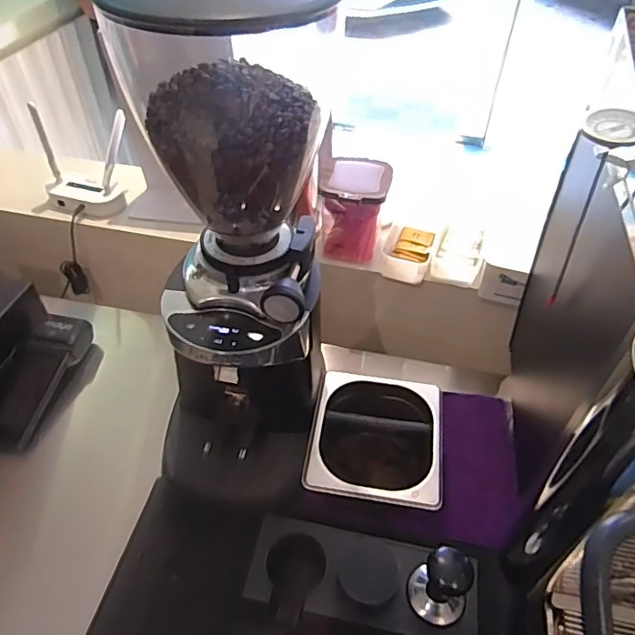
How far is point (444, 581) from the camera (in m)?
0.494
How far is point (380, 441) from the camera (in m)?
0.634
